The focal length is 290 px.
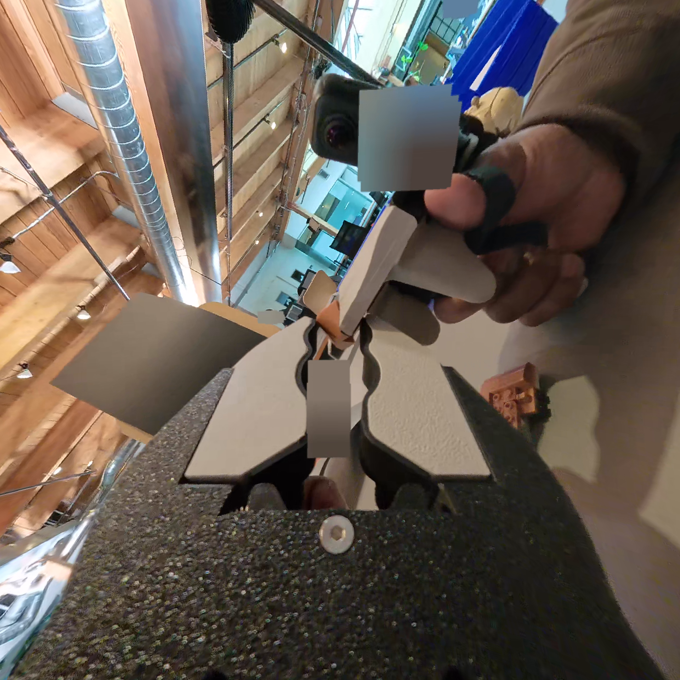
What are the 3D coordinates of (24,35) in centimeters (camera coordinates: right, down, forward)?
(-208.8, -201.3, 188.7)

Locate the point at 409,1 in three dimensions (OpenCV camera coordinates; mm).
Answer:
(1140, -5517, 4651)

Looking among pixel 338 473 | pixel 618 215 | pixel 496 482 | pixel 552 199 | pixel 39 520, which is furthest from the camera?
pixel 39 520

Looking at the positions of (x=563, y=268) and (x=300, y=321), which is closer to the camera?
(x=300, y=321)

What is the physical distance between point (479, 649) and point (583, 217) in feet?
0.64

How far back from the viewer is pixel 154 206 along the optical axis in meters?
2.67

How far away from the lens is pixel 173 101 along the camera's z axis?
2253 mm

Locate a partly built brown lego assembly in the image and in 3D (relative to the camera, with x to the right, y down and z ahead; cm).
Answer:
(511, 397), at (10.1, 3.4, 16.7)

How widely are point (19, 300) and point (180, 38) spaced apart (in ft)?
9.13

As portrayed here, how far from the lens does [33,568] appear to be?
4515mm

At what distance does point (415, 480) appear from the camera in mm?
64

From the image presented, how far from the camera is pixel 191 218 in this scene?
139.24 inches

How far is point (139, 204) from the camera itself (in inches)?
101.81

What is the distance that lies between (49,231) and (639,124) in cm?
406.2

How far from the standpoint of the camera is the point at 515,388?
168mm

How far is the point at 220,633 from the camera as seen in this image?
0.04m

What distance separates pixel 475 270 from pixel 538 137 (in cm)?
8.0

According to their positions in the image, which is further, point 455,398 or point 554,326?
point 554,326

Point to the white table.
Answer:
(478, 342)
